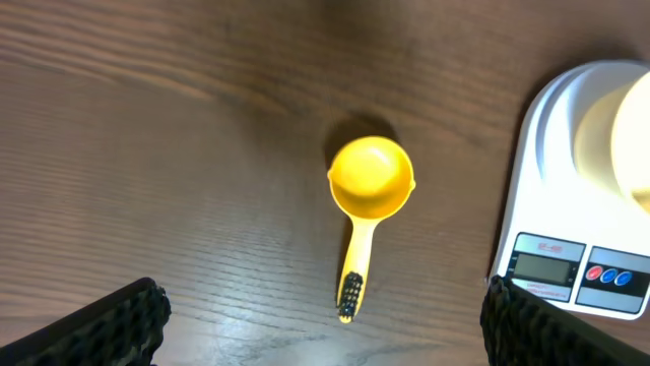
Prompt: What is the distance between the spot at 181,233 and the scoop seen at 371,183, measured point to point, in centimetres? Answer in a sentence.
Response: In the real scene, the spot at 181,233 and the scoop seen at 371,183 are separated by 15.9 centimetres, point to point.

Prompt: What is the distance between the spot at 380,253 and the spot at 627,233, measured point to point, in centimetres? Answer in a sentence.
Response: In the real scene, the spot at 380,253 and the spot at 627,233 are separated by 22.2 centimetres, point to point.

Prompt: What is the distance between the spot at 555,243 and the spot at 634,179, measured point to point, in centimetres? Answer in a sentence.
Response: In the real scene, the spot at 555,243 and the spot at 634,179 are separated by 7.4 centimetres, point to point.

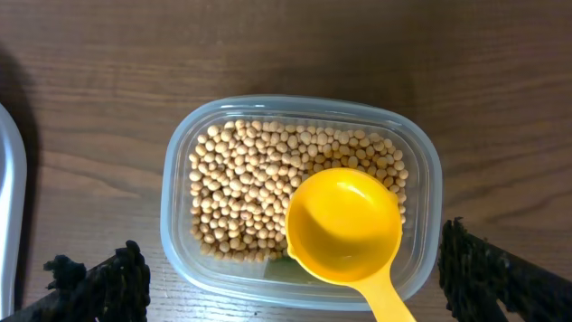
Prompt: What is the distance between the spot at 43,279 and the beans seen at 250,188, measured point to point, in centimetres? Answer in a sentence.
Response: In the real scene, the spot at 43,279 and the beans seen at 250,188 are separated by 21.2 centimetres, point to point.

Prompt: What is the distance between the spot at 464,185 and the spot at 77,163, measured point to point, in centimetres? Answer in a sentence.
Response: In the real scene, the spot at 464,185 and the spot at 77,163 are separated by 32.4 centimetres, point to point.

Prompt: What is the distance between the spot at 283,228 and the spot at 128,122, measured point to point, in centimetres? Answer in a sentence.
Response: In the real scene, the spot at 283,228 and the spot at 128,122 are separated by 16.1 centimetres, point to point.

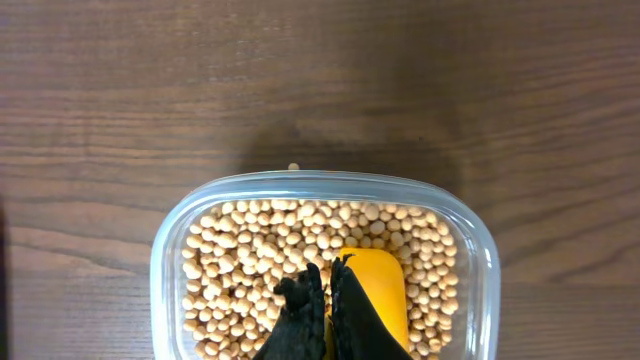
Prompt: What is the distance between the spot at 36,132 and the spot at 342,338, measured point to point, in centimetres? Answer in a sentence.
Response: In the real scene, the spot at 36,132 and the spot at 342,338 are separated by 26.0 centimetres, point to point.

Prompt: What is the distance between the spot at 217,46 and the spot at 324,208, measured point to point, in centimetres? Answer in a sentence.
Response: In the real scene, the spot at 217,46 and the spot at 324,208 are separated by 13.0 centimetres, point to point.

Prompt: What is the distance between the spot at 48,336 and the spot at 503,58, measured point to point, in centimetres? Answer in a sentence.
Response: In the real scene, the spot at 48,336 and the spot at 503,58 are separated by 36.8 centimetres, point to point.

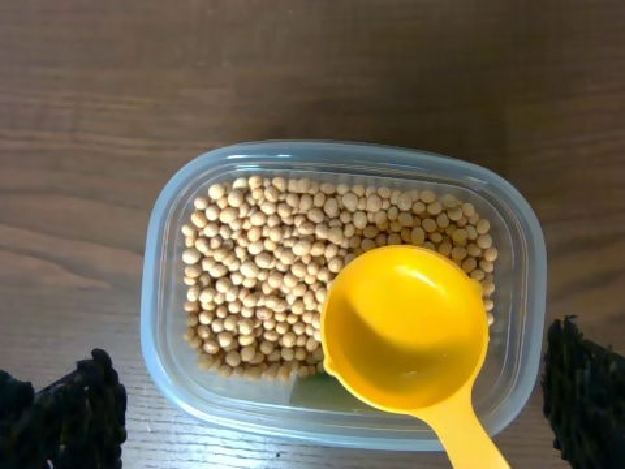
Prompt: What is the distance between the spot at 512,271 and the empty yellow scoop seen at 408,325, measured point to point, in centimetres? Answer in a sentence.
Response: In the real scene, the spot at 512,271 and the empty yellow scoop seen at 408,325 are separated by 4.9 centimetres, point to point.

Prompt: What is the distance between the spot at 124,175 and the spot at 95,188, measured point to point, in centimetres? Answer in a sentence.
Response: In the real scene, the spot at 124,175 and the spot at 95,188 are separated by 1.9 centimetres, point to point.

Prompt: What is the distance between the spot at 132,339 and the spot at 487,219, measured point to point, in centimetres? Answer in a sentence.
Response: In the real scene, the spot at 132,339 and the spot at 487,219 are separated by 20.5 centimetres, point to point.

